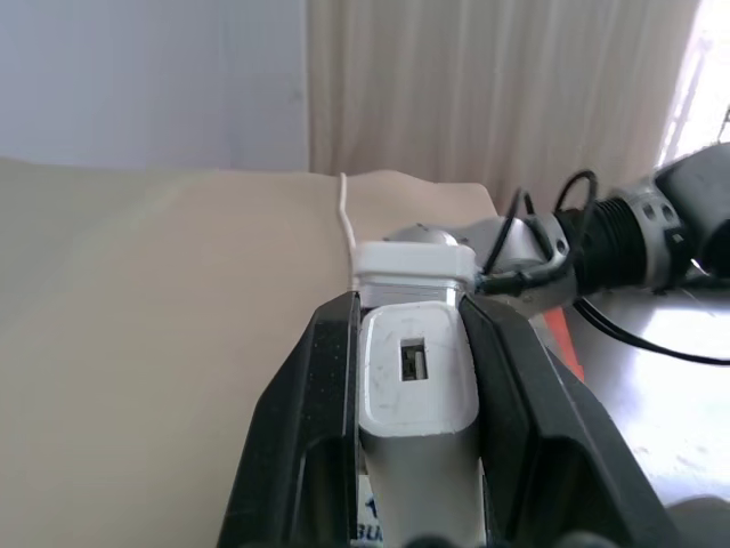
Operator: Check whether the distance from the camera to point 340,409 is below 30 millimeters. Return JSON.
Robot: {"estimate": false}
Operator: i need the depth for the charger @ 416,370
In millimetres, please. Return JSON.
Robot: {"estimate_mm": 79}
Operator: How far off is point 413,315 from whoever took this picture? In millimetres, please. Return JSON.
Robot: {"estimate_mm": 89}
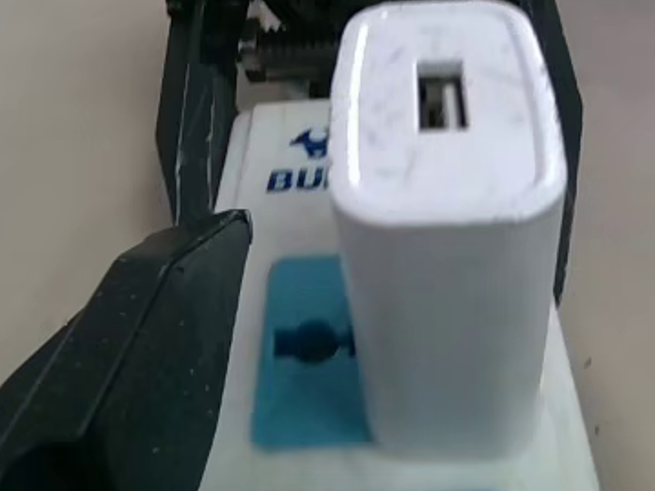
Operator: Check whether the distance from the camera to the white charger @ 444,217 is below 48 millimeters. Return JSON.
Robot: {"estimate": false}
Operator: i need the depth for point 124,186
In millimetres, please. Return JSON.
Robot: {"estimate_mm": 193}
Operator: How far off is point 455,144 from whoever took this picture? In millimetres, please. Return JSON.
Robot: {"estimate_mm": 88}
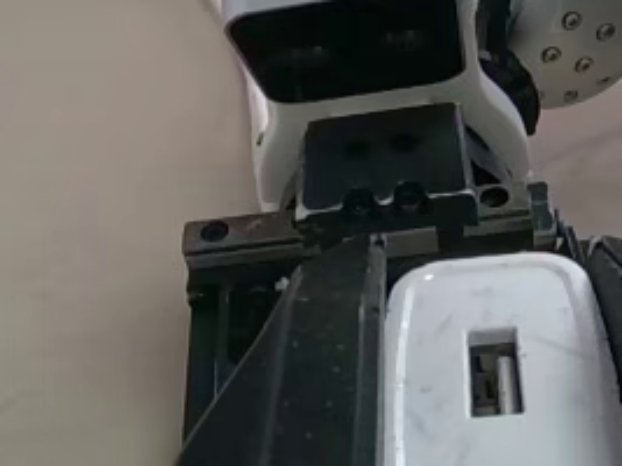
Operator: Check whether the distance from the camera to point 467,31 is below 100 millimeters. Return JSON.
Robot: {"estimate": false}
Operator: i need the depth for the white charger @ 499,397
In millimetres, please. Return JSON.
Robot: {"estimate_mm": 81}
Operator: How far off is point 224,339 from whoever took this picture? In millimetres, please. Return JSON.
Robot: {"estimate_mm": 208}
